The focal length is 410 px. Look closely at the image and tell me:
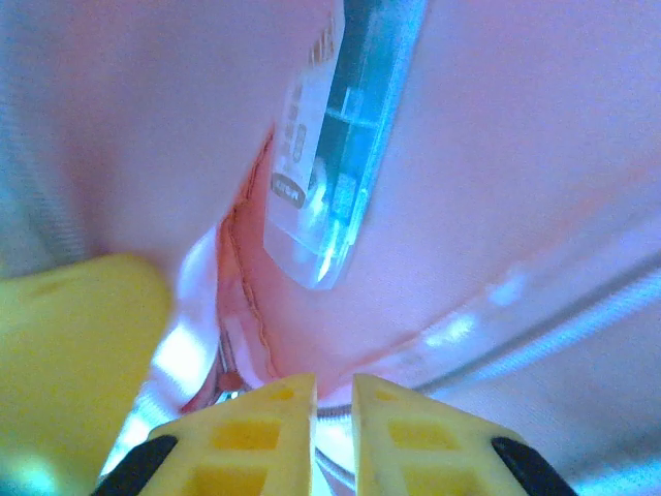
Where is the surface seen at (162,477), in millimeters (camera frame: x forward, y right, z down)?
(54, -22, 31)

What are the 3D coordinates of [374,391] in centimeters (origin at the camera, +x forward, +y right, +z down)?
(8.1, 0.9, 2.9)

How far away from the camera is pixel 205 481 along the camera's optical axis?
60 mm

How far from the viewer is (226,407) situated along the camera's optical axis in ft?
0.243

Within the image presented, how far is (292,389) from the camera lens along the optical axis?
3.22 inches

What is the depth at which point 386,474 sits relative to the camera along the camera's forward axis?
5.5 cm

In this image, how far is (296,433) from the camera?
0.066 m

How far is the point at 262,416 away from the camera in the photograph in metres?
0.071

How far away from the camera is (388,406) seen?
0.074 metres

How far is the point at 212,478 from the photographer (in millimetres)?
60

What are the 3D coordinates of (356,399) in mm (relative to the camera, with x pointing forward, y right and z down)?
(80, 6, 30)

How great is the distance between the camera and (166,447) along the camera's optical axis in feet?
0.200

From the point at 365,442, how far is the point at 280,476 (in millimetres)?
16
